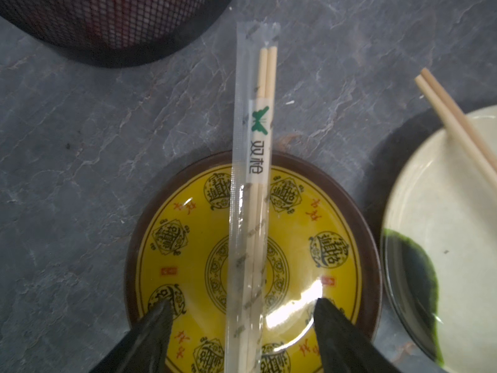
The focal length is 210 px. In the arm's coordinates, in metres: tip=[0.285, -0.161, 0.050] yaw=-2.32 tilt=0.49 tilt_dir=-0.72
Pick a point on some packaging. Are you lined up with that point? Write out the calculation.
Packaging: pixel (251, 273)
Spot straight below the gripper: (242, 286)
Gap right in the image: about 0.004 m
Gap up in the image: about 0.007 m
Image right, in the arm's axes = (cos(yaw), sin(yaw)) = (cos(-2.32), sin(-2.32)) = (-0.681, -0.732)
Image up, in the arm's axes = (-sin(yaw), cos(yaw)) = (0.732, -0.681)
Move = gap right * image right + gap up * image up = 0.004 * (-0.681, -0.732) + 0.007 * (0.732, -0.681) = (0.002, -0.008) m
Goal = tip + move = (0.285, -0.161) + (0.002, -0.008) = (0.287, -0.169) m
Distance to move = sqrt(0.002^2 + (-0.008)^2) = 0.008 m
Lined up (within 0.02 m)? 0.008 < 0.02, so yes
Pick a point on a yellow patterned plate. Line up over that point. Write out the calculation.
Yellow patterned plate: pixel (321, 250)
Spot straight below the gripper: (242, 286)
Gap right in the image: about 0.050 m
Gap up in the image: about 0.014 m
Image right, in the arm's axes = (cos(yaw), sin(yaw)) = (cos(-2.32), sin(-2.32)) = (-0.681, -0.732)
Image up, in the arm's axes = (-sin(yaw), cos(yaw)) = (0.732, -0.681)
Move = gap right * image right + gap up * image up = 0.050 * (-0.681, -0.732) + 0.014 * (0.732, -0.681) = (-0.024, -0.046) m
Goal = tip + move = (0.285, -0.161) + (-0.024, -0.046) = (0.261, -0.207) m
Distance to move = sqrt((-0.024)^2 + (-0.046)^2) = 0.052 m
Lined up before the move (within 0.02 m)? 0.052 >= 0.02, so no
